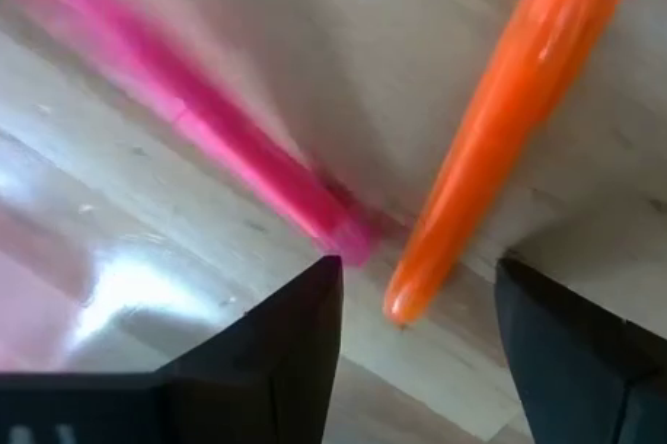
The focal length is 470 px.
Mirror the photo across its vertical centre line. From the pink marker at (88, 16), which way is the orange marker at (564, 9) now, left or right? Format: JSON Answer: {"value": "left"}
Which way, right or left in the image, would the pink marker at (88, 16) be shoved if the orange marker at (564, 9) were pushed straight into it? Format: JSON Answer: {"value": "left"}
